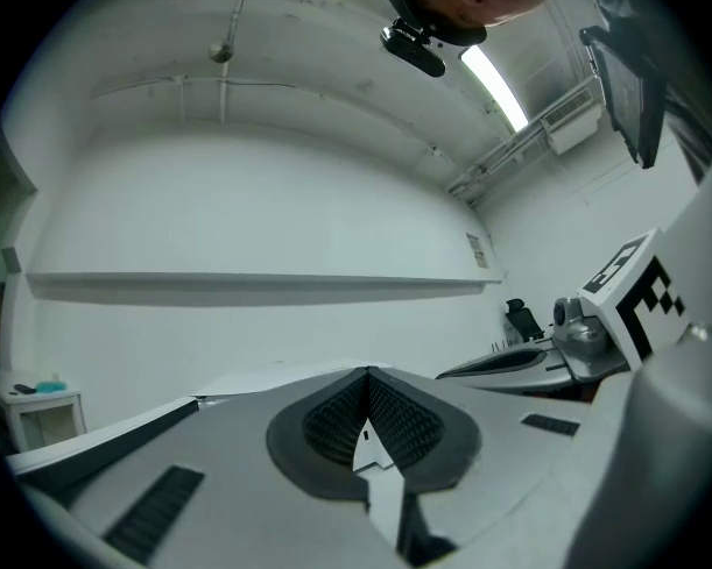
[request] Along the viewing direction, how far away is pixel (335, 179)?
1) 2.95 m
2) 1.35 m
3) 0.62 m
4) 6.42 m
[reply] 2) 1.35 m
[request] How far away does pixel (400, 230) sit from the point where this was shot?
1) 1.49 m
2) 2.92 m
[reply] 1) 1.49 m
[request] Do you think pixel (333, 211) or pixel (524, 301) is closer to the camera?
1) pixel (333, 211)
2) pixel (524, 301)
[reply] 1) pixel (333, 211)
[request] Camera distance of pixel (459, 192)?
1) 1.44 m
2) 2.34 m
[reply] 2) 2.34 m
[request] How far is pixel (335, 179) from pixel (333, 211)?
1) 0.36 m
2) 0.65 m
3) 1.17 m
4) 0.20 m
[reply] 1) 0.36 m
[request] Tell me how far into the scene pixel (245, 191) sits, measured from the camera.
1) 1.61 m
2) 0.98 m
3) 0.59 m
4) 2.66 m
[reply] 2) 0.98 m
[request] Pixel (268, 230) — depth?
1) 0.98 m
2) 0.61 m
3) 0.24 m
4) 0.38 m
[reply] 1) 0.98 m
